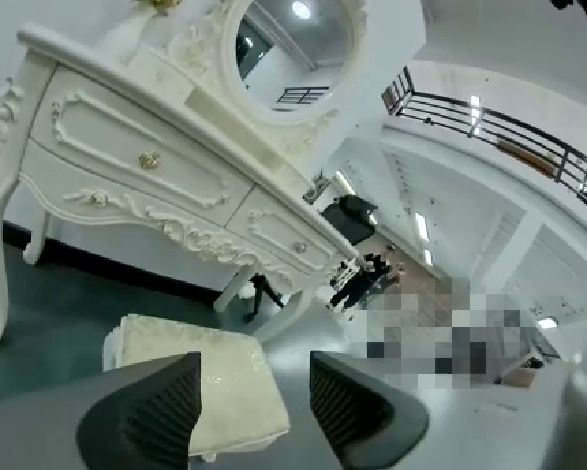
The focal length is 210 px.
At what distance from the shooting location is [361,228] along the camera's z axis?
1533 millimetres

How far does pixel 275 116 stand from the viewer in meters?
0.734

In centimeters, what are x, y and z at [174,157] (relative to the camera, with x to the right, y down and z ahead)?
(-19.1, -13.3, 29.7)

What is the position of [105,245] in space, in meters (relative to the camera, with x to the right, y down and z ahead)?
(-0.755, 0.022, 0.629)

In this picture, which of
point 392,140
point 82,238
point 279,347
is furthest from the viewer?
point 392,140

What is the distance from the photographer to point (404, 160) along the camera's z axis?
326.9 cm

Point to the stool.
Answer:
[225,376]

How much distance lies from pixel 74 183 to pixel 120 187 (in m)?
0.076

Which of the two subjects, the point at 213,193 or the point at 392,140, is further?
the point at 392,140

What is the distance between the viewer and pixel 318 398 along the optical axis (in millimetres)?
78

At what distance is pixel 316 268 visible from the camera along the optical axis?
0.643m

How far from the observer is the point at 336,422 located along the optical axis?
65mm

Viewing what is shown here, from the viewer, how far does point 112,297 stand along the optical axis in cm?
63.6

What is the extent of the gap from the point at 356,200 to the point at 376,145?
83.28 inches

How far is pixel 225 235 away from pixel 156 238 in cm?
52.3

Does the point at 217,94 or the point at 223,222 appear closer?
the point at 223,222

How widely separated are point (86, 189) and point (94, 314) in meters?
0.638

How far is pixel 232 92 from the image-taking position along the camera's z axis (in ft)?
1.991
